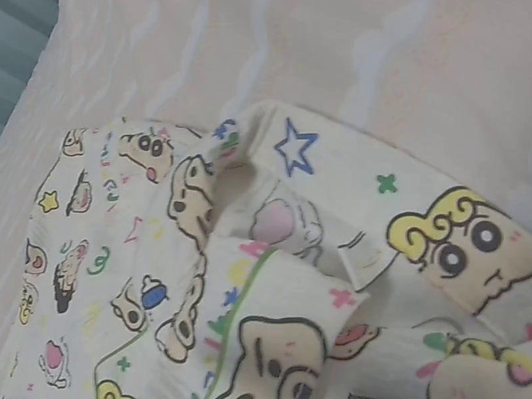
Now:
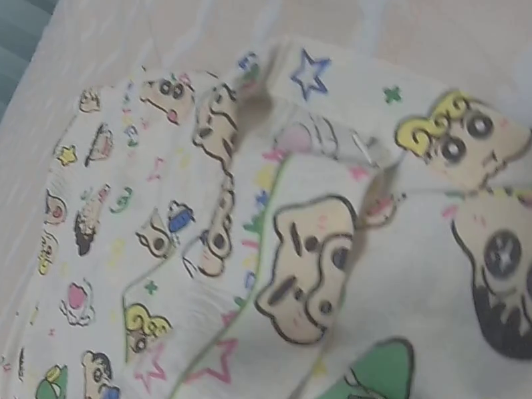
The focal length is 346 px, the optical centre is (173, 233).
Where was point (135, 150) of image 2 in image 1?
[114, 205]
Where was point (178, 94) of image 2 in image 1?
[156, 151]
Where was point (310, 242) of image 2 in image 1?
[273, 366]
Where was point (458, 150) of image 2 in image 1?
[458, 262]
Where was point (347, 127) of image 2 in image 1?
[334, 216]
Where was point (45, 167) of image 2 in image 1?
[29, 210]
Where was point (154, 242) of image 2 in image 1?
[128, 315]
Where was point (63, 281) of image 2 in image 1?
[42, 335]
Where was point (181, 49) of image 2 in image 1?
[163, 97]
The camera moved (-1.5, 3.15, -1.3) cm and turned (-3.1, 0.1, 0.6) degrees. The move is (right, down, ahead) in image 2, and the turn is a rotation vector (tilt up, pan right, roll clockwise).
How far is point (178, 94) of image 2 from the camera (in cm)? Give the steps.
Match in image 1: (156, 151)
Lens distortion: too large to triangulate
Depth ≈ 22.7 cm
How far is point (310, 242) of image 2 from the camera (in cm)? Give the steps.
Match in image 1: (273, 366)
Lens distortion: too large to triangulate
Depth ≈ 11.5 cm
